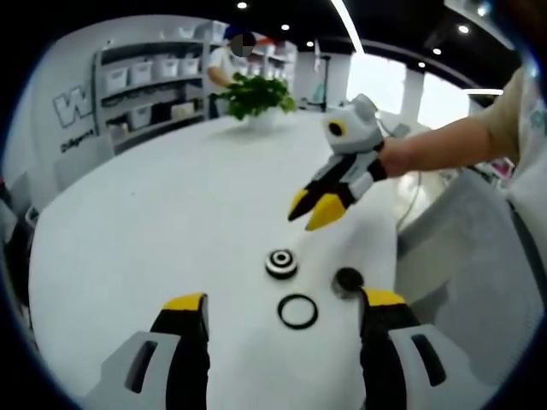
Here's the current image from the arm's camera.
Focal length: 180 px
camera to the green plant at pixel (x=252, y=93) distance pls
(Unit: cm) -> 65.6
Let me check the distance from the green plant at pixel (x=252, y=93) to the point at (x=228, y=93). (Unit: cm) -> 11.5
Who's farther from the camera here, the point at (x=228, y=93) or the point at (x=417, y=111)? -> point at (x=417, y=111)
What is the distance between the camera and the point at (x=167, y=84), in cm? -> 163.6
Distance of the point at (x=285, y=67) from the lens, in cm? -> 316.9
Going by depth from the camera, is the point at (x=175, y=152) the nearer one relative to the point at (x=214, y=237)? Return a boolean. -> False
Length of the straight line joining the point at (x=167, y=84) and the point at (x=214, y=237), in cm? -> 258.2
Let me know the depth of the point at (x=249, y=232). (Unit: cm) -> 28.7
